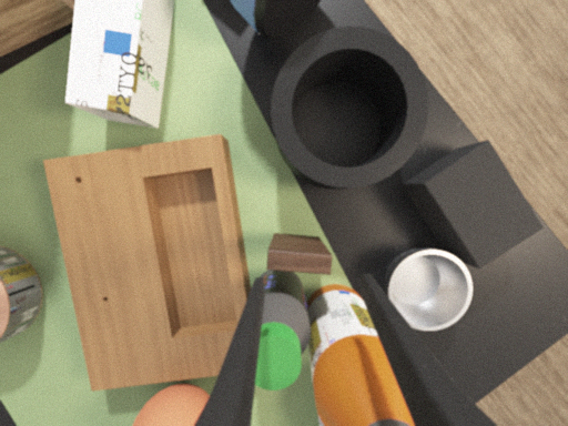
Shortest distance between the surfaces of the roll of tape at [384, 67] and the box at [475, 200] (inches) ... 0.9 inches
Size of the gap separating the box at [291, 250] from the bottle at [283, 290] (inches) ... 0.7 inches
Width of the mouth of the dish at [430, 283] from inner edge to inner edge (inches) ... 2.3 inches
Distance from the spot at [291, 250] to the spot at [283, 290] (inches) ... 1.3 inches
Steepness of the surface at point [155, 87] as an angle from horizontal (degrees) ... 90°
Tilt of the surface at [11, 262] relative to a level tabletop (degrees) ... 90°
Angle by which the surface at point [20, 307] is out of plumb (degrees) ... 0°
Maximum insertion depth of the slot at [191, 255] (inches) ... 0.7 inches
